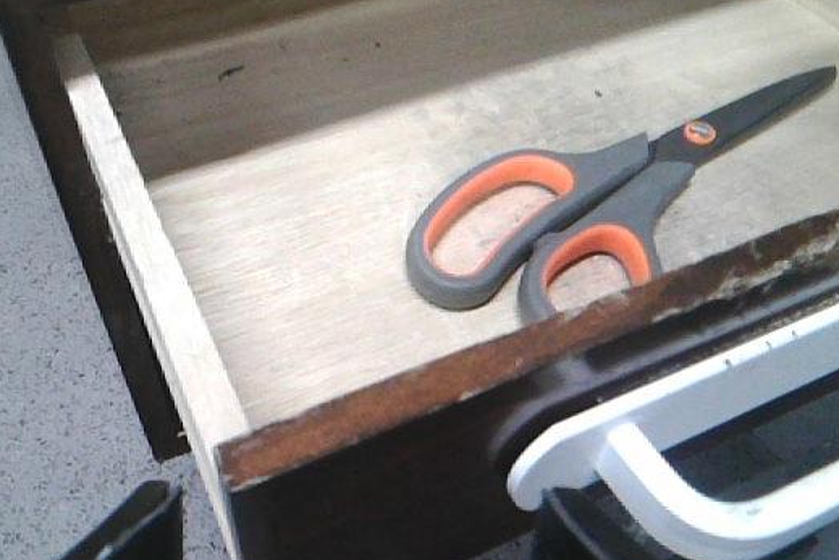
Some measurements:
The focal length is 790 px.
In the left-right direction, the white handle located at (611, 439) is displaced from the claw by 5 centimetres right.
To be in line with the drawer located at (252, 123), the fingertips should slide 4 centimetres left.
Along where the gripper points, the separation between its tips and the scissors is 17 centimetres.
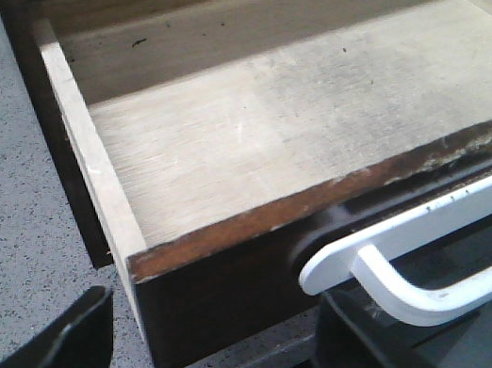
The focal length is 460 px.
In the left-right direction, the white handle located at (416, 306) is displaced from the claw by 6 centimetres right.
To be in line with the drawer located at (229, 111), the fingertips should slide 1 centimetre right.
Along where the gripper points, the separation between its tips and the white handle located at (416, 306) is 3 centimetres.
